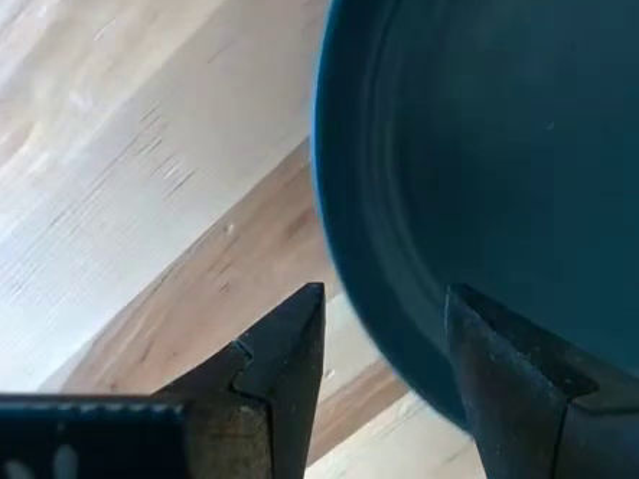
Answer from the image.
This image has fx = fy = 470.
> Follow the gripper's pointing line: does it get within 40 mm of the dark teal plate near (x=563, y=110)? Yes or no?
no
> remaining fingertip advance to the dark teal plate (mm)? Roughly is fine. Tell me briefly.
Something like 39 mm.
